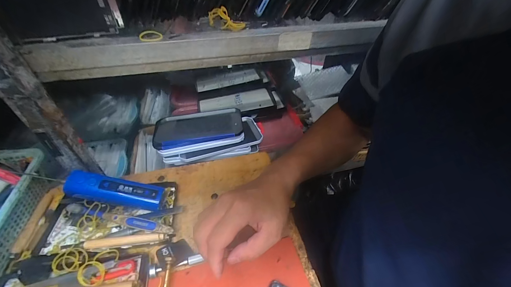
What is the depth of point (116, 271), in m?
0.29
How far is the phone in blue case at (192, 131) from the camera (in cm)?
48.6
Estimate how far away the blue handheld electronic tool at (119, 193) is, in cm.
34.5
